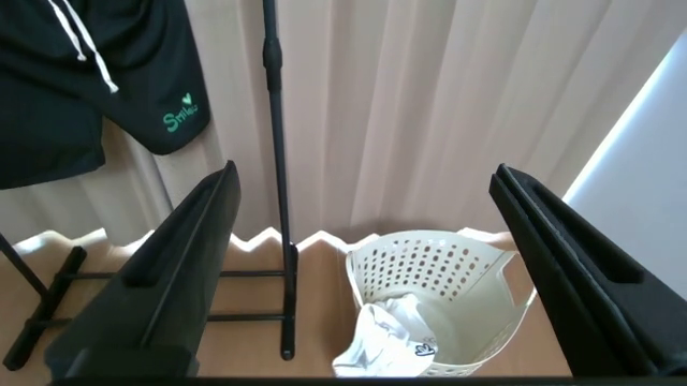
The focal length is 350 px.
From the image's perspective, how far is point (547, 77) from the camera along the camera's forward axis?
0.954 m

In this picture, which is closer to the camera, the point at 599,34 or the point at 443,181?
the point at 599,34

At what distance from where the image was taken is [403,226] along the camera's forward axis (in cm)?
134.0

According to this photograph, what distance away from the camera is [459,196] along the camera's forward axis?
126.3cm

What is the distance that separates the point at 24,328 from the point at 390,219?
1200 millimetres

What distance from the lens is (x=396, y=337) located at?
768 mm

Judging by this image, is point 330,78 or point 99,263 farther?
point 99,263

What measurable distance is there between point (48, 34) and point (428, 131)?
0.870 m

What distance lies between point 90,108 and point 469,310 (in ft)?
3.571

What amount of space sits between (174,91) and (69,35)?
251 mm

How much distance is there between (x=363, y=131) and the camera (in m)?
1.020

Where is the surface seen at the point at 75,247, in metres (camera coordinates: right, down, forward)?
(-0.946, 0.189, 1.235)

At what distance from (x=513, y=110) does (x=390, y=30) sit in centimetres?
45.6

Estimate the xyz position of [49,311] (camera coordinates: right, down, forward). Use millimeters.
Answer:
(-906, 365, 1076)

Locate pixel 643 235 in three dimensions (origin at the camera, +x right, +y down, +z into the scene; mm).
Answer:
(891, 121, 1019)

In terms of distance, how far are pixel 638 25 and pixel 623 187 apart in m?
0.472

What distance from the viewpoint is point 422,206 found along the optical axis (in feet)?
4.177

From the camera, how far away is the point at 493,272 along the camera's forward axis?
3.178 feet

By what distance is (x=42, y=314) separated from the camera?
3.470ft

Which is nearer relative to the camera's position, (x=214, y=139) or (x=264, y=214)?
(x=214, y=139)

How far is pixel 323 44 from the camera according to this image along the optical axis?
0.880m
